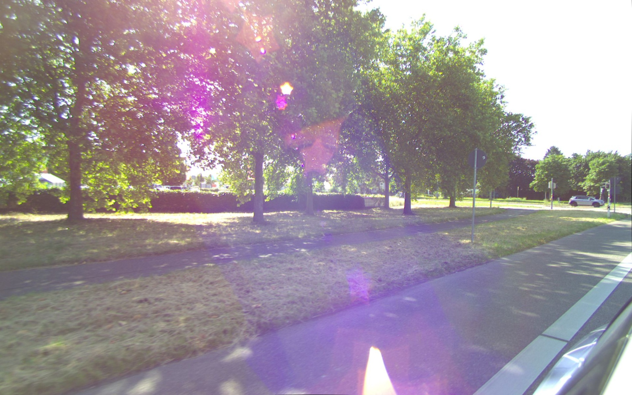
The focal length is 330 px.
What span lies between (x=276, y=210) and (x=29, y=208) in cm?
1839

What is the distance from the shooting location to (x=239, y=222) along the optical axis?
1881 centimetres

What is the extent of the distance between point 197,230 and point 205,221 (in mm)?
5189

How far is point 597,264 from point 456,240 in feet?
12.4

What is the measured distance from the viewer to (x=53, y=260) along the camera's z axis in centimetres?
724

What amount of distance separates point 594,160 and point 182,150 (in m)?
87.3

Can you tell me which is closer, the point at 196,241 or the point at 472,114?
the point at 196,241

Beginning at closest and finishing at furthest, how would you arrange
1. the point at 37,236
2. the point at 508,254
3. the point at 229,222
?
the point at 508,254 < the point at 37,236 < the point at 229,222

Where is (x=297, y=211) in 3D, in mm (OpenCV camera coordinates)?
(-1314, 1553, 29280)

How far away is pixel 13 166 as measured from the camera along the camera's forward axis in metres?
18.2

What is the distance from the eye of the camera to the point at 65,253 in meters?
7.84

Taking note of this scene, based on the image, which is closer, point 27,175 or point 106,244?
point 106,244

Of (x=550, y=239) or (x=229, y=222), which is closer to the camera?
(x=550, y=239)

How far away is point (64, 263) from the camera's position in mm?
7170

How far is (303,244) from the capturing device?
34.2 feet

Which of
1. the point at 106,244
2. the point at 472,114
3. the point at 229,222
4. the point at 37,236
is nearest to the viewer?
the point at 106,244

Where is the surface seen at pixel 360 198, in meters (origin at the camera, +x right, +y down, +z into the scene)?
(5.33, 0.56, 35.99)

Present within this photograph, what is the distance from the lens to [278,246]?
9.80 m

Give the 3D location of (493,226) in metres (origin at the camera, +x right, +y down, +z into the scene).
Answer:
(8.30, 1.44, 14.92)

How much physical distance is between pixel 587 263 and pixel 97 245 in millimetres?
12218

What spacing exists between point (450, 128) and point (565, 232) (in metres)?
9.56

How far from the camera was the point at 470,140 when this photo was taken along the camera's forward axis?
20.1 meters

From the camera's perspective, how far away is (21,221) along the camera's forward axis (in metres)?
15.8
